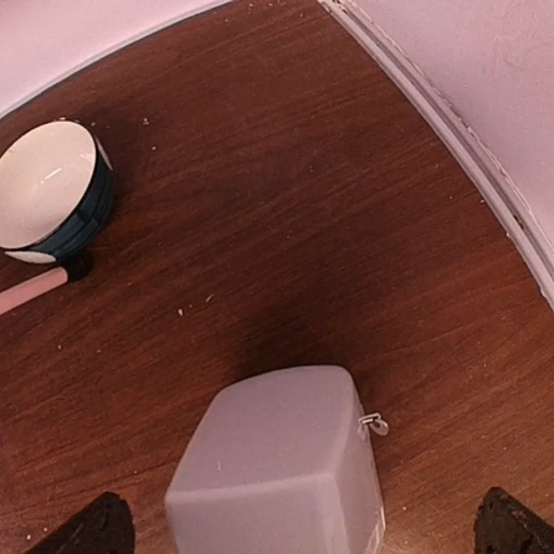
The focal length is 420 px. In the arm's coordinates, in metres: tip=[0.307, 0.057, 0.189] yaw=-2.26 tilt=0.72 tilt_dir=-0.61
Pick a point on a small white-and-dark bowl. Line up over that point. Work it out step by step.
Small white-and-dark bowl: pixel (47, 193)
Spot straight below the gripper: (302, 521)
Error right in the image: about -0.217 m
Error up in the image: about 0.197 m
Image right, in the arm's axes = (cos(yaw), sin(yaw)) = (cos(-2.26), sin(-2.26)) = (-0.636, -0.772)
Image up, in the arm's axes = (-sin(yaw), cos(yaw)) = (0.772, -0.636)
Move = error right * image right + error up * image up = -0.217 * (-0.636, -0.772) + 0.197 * (0.772, -0.636) = (0.290, 0.042) m
Target = tip + move = (0.307, 0.057) + (0.290, 0.042) = (0.597, 0.099) m
Distance to move = sqrt(0.290^2 + 0.042^2) = 0.293 m
Lined up to begin with (within 0.02 m)? 0.293 >= 0.02, so no
